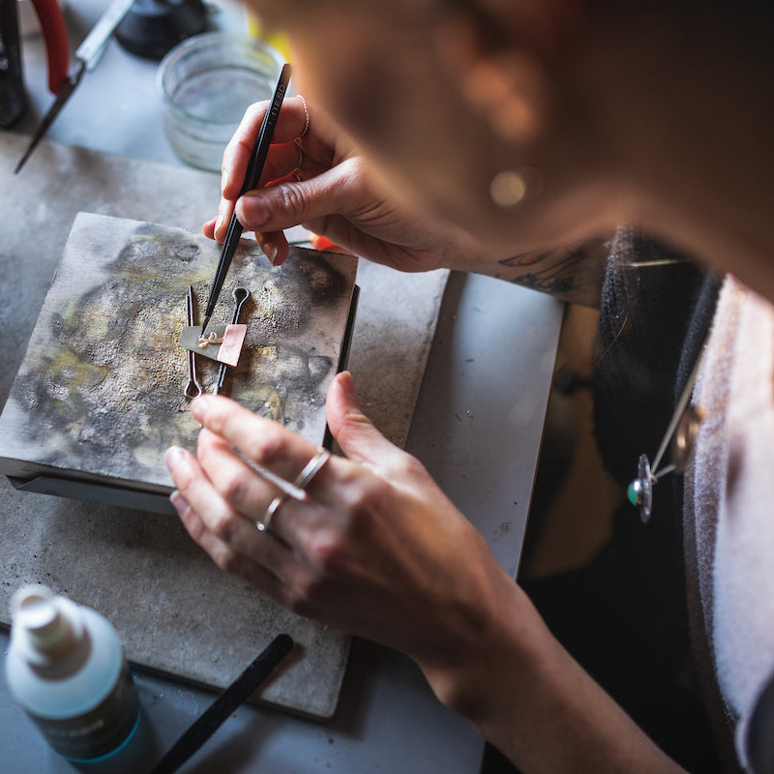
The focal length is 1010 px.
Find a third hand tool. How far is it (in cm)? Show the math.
Pixel: (244, 190)
Edges: (202, 333), (285, 64)
Size in pixels = sqrt((285 - 202)^2 + (333 - 64)^2) = 282 px
Actual size: about 12.9 cm
Depth = focal length * actual size / size in pixels = 1010 * 12.9 / 282 = 46.2 cm
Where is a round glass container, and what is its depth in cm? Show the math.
Pixel: (213, 92)
Edges: (175, 153), (249, 36)
Size in pixels = sqrt((249 - 175)^2 + (153 - 36)^2) = 138 px
Actual size: about 8.2 cm
Depth = focal length * actual size / size in pixels = 1010 * 8.2 / 138 = 60.0 cm
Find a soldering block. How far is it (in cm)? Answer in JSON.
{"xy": [142, 359], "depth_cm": 45.3}
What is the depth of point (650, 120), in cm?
25.0
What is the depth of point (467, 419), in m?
0.50
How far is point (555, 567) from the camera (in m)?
0.47
